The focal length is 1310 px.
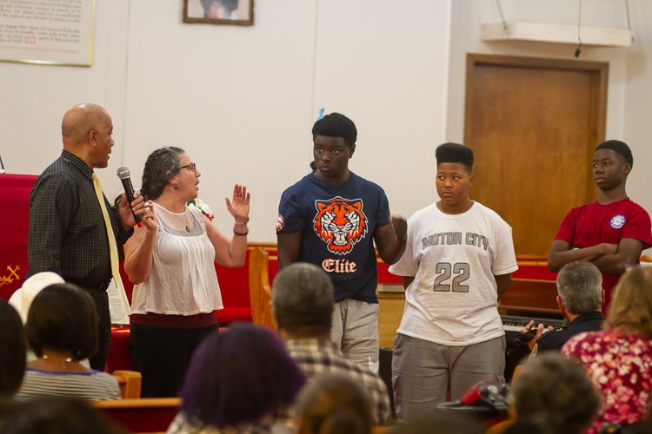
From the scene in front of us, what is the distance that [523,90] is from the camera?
45.2 feet

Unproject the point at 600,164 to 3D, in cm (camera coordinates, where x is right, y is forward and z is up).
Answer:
(161, 766, 31)

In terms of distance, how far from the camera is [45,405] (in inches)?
81.9

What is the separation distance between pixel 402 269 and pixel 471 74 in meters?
7.03

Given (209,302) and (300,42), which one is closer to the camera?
(209,302)

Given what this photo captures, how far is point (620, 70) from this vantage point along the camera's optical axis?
13.9 m

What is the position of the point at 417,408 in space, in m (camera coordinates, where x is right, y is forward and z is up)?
(0.44, 6.23, -0.91)

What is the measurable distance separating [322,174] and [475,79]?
757cm

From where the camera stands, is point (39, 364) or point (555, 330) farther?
point (555, 330)

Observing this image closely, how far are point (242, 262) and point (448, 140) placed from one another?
22.0ft

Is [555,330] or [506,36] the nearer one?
[555,330]

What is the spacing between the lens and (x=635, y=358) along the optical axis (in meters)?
4.24

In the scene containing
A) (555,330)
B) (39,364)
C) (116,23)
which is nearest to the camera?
(39,364)

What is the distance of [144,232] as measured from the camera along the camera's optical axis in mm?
6278

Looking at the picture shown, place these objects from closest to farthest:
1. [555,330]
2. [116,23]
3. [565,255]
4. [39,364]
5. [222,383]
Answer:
[222,383] < [39,364] < [555,330] < [565,255] < [116,23]

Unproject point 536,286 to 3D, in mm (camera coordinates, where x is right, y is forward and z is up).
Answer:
(1581, 9798, -518)

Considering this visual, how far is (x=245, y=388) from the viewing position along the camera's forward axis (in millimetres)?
2799

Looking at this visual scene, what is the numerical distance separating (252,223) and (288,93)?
1.25 m

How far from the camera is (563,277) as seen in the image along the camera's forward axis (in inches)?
235

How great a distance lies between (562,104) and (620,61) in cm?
77

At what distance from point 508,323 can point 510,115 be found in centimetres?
511

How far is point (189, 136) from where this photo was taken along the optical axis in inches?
463

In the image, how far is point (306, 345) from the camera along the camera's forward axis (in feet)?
12.3
